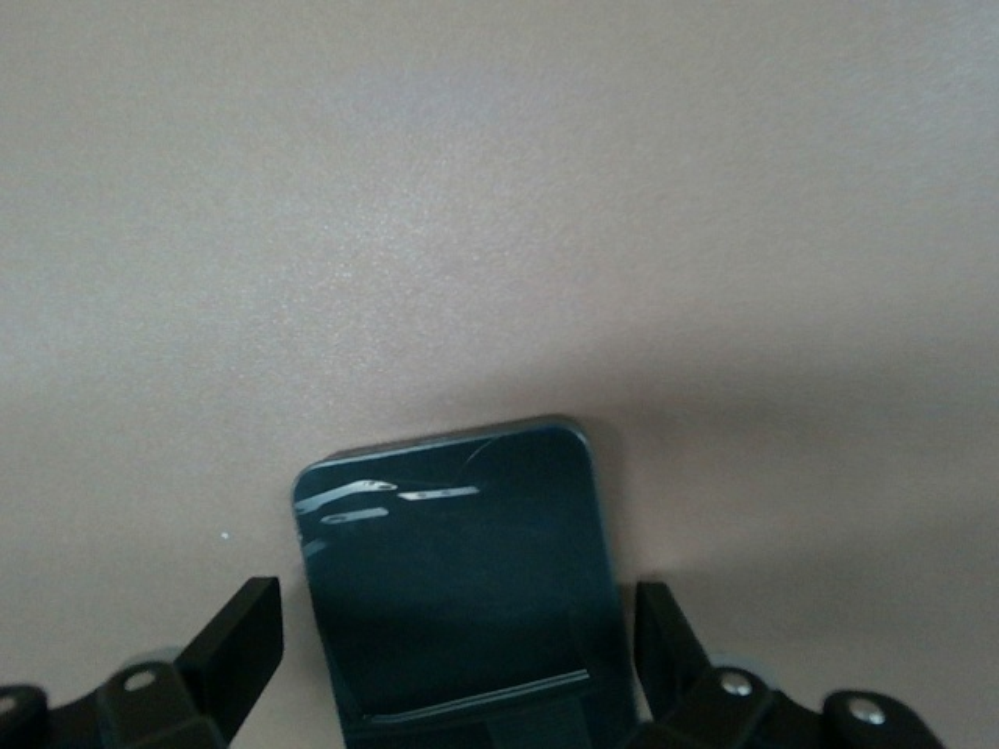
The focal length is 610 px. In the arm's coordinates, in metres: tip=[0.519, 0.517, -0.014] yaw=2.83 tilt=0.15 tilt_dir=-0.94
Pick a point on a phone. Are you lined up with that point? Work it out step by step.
Phone: at (461, 578)
Spot straight below the gripper: (463, 596)
Error right in the picture ≈ 0.004 m
Error up in the picture ≈ 0.013 m
Picture right, in the arm's axes = (cos(yaw), sin(yaw)) = (cos(2.83), sin(2.83)) = (-0.952, 0.307)
Picture up, in the arm's axes = (-sin(yaw), cos(yaw)) = (-0.307, -0.952)
Move = error right * picture right + error up * picture up = 0.004 * (-0.952, 0.307) + 0.013 * (-0.307, -0.952) = (-0.008, -0.011) m
Target = tip + move = (0.519, 0.517) + (-0.008, -0.011) = (0.511, 0.506) m
Length of the move = sqrt((-0.008)^2 + (-0.011)^2) = 0.014 m
Lined up (within 0.02 m)? 0.014 < 0.02, so yes
